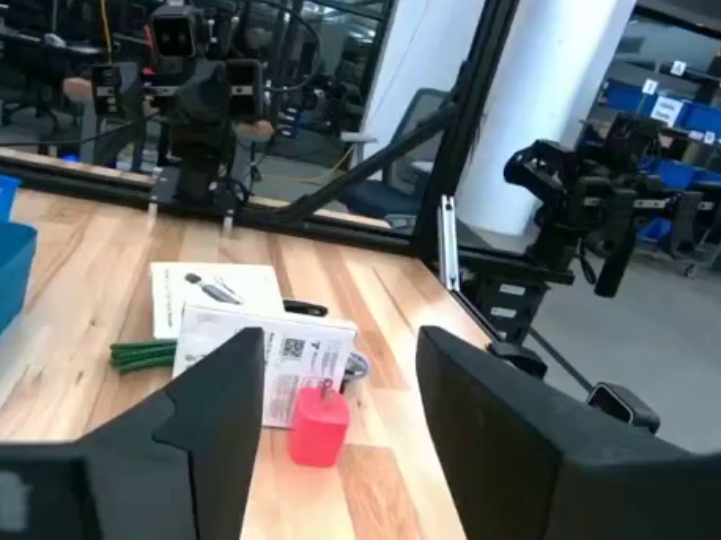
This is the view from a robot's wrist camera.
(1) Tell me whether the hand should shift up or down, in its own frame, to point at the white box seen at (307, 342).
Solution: down
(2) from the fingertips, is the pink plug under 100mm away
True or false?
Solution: false
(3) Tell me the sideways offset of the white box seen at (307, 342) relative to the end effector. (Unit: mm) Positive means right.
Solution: -5
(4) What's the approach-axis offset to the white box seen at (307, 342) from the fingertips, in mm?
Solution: 197
